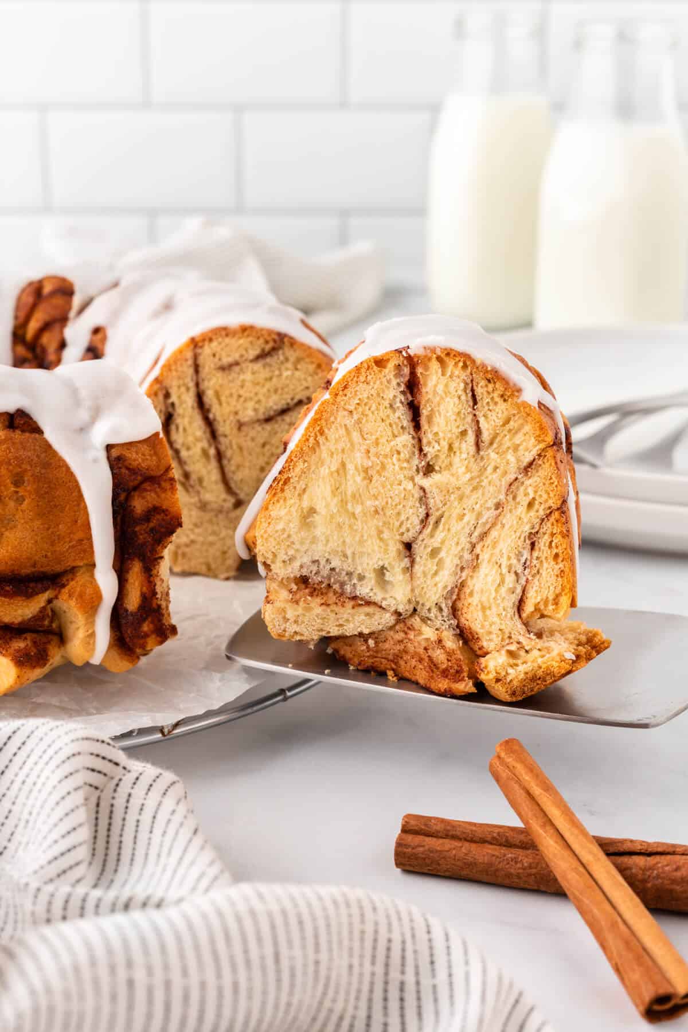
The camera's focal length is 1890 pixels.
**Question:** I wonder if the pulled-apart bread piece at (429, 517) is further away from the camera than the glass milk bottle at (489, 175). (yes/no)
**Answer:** no

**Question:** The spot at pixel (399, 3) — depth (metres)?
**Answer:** 0.96 metres

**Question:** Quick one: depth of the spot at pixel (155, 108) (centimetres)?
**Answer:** 99 centimetres

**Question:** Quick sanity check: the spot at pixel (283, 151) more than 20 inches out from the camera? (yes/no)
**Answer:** yes

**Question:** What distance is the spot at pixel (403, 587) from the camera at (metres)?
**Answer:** 0.51 metres

